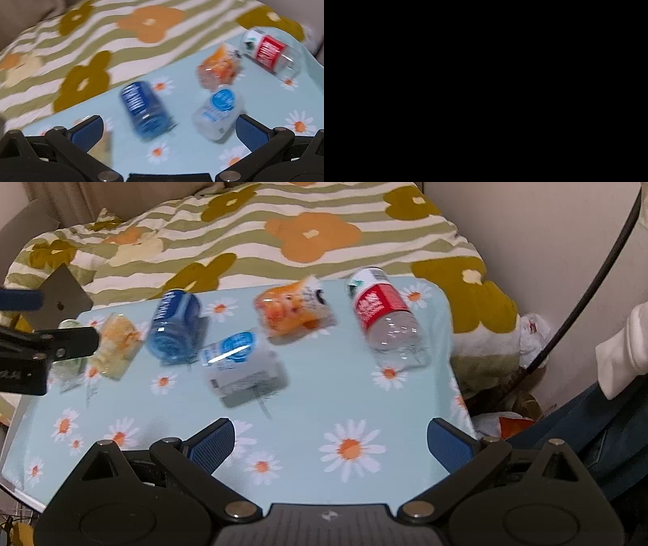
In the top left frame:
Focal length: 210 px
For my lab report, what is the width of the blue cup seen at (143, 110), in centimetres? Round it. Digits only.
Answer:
6
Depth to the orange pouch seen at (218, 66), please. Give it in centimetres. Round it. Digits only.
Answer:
36
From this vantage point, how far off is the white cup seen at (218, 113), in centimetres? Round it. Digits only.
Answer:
29
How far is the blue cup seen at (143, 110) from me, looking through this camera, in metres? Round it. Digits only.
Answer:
0.32
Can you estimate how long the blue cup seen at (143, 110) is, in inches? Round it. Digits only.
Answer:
4
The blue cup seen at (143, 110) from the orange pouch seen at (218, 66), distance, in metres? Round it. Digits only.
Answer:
0.15
